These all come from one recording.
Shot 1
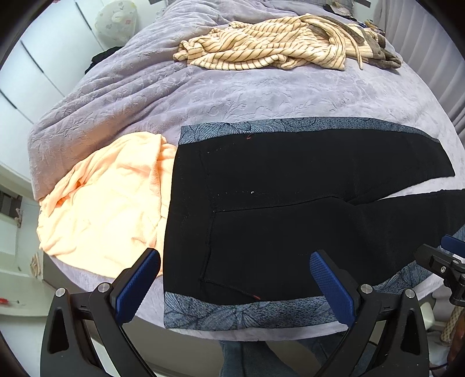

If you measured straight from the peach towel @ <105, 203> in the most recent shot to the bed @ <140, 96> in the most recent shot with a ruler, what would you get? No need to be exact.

268 mm

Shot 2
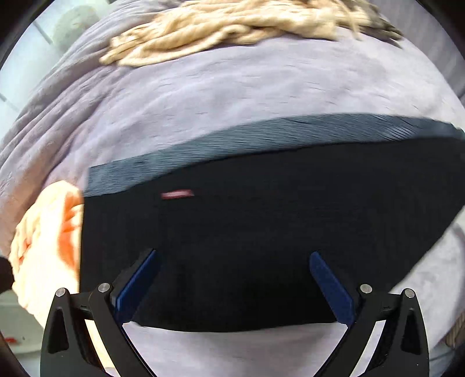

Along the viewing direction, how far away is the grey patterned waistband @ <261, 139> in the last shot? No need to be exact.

172 mm

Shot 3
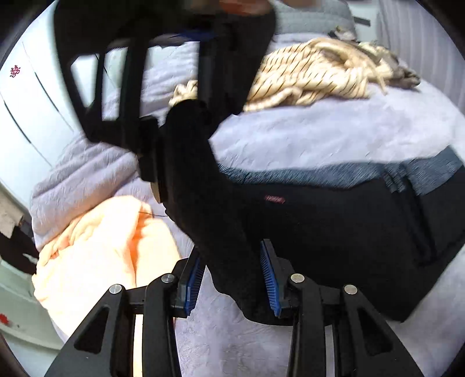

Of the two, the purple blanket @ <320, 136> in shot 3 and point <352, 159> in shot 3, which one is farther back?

the purple blanket @ <320, 136> in shot 3

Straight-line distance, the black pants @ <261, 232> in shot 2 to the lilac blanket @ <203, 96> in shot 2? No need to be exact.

181 mm

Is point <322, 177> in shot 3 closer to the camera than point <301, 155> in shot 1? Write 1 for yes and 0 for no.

1

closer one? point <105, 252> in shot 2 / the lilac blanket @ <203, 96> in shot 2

point <105, 252> in shot 2

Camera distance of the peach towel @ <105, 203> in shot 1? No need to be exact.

300 mm

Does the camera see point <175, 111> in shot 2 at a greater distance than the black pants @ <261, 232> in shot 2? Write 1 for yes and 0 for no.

1

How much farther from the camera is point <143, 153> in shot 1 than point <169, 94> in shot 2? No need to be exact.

84 mm

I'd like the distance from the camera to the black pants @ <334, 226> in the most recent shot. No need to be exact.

177 mm

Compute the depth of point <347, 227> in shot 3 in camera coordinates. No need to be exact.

173 mm

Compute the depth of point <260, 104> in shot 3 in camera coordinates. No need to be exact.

385 mm

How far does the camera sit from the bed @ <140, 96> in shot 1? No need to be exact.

345 mm

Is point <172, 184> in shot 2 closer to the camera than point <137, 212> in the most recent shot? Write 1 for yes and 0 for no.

1

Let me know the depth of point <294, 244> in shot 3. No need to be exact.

180 mm

